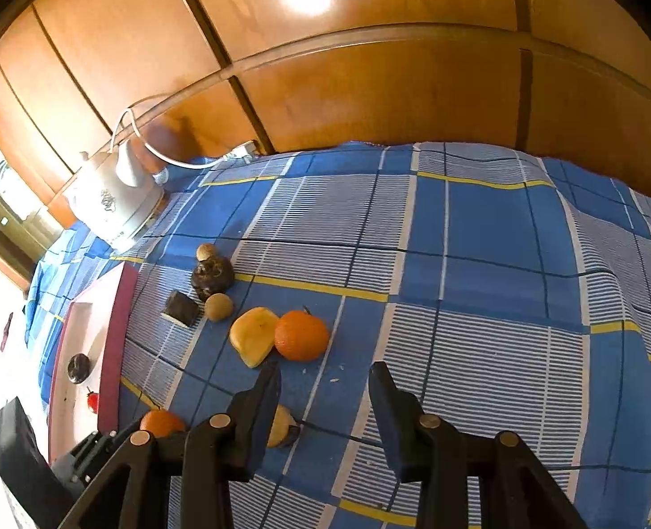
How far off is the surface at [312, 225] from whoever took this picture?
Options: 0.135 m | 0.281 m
0.281 m
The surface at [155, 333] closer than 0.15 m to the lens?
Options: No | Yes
No
